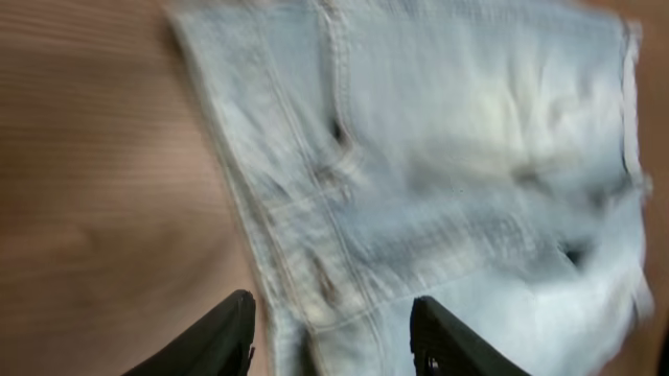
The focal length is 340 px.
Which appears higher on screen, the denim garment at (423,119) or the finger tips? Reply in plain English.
The denim garment at (423,119) is higher in the camera image.
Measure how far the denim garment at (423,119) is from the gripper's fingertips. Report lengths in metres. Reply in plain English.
0.215 m, roughly.
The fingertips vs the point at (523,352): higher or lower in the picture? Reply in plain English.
The fingertips are higher in the picture.
